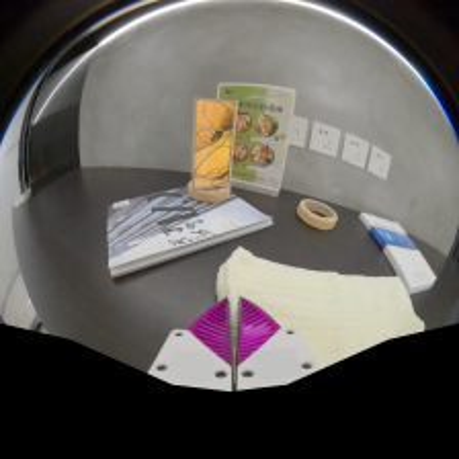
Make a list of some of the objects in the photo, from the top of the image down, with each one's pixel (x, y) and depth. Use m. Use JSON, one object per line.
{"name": "green menu sign", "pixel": [265, 113], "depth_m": 0.387}
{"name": "white wall socket", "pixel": [298, 132], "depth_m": 0.428}
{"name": "white wall socket", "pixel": [324, 140], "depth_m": 0.414}
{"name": "white wall socket", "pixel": [355, 152], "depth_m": 0.396}
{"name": "masking tape roll", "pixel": [310, 212], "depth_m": 0.365}
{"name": "white book", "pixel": [148, 230], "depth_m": 0.290}
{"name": "pale yellow towel", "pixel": [339, 316], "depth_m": 0.174}

